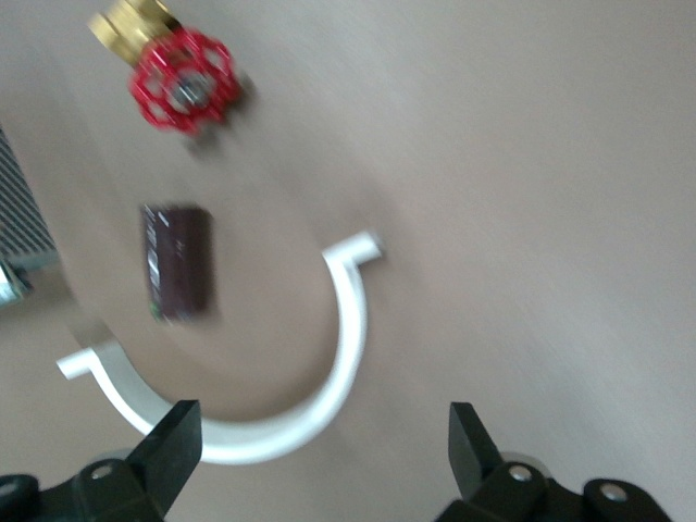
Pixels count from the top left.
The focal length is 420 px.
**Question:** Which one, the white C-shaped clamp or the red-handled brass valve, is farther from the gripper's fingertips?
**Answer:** red-handled brass valve

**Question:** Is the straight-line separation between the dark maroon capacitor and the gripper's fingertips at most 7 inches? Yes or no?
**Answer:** yes

